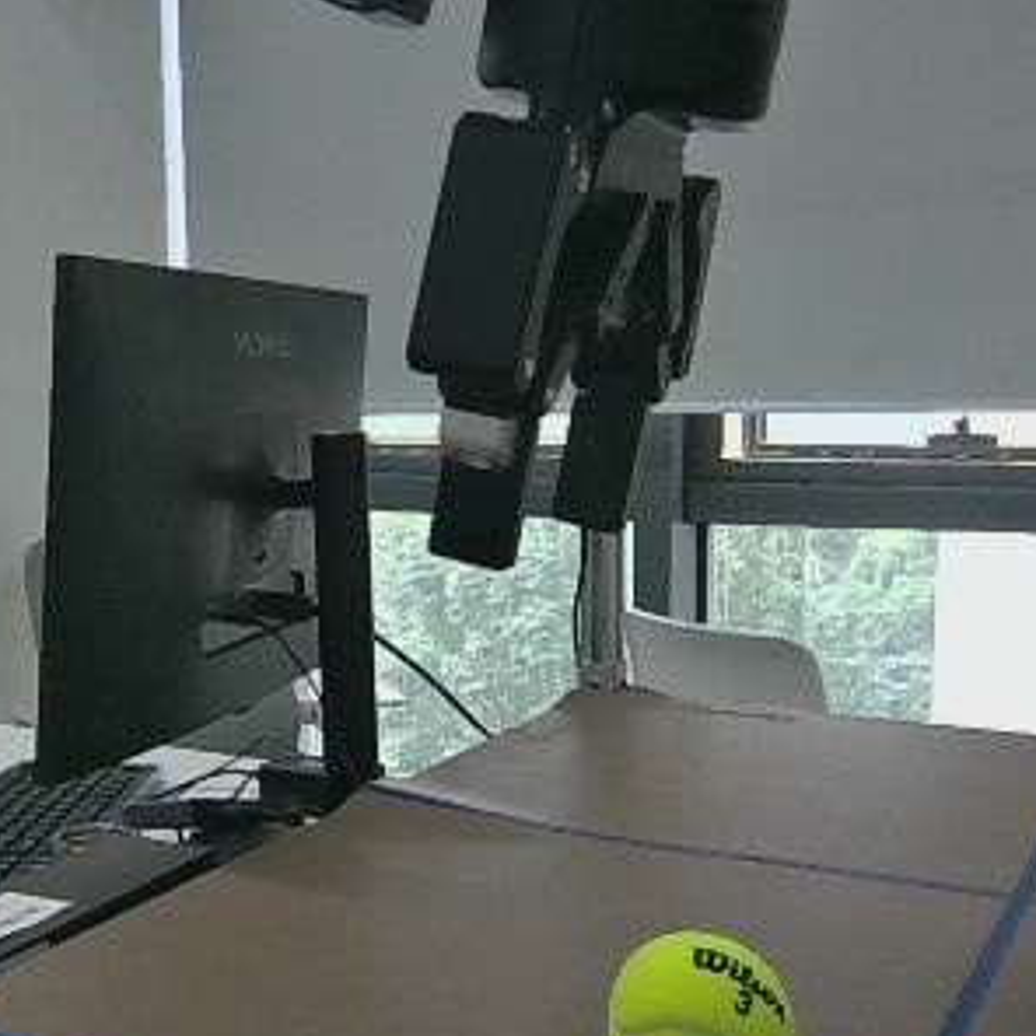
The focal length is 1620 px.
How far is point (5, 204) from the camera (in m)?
2.525
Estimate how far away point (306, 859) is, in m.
0.925
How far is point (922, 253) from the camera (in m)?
2.418
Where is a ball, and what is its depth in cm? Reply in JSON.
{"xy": [701, 1002], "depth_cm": 58.7}
